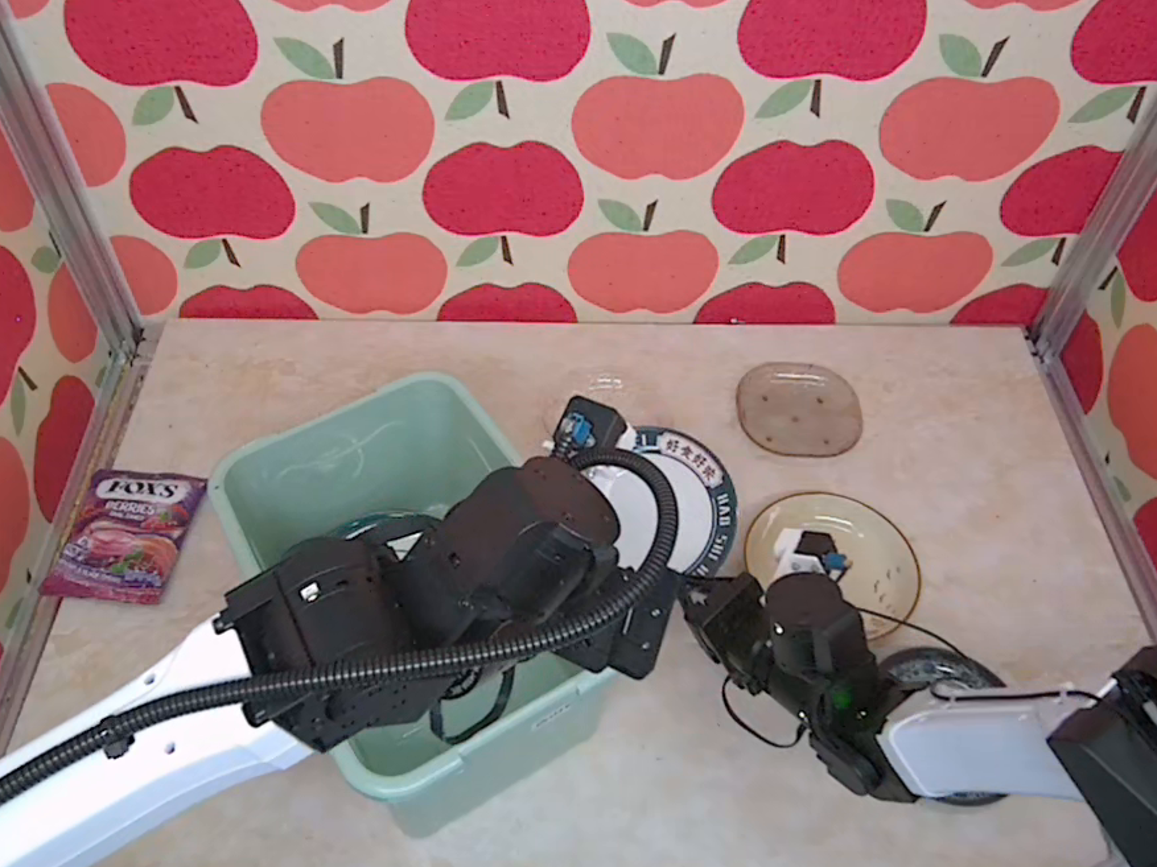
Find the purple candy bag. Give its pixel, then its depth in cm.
(122, 540), 100.3 cm
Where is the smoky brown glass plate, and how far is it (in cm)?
(787, 408), 115.7 cm
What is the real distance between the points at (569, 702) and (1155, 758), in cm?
37.9
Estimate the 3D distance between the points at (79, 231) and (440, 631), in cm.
89.8
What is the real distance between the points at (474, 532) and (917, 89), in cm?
83.8
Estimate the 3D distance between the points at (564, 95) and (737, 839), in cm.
75.6
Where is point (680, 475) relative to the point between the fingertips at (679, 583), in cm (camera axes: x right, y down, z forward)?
0.6, -10.1, 3.0
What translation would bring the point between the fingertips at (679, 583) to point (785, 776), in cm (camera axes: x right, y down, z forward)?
9.0, 16.8, -4.1
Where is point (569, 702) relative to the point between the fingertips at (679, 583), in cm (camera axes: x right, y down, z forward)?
-11.1, 5.8, -18.9
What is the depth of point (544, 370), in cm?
119.8
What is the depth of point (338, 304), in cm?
125.3
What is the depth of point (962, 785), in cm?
62.5
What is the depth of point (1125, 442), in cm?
112.9
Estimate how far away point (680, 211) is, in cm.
114.8
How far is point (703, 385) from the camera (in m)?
1.177
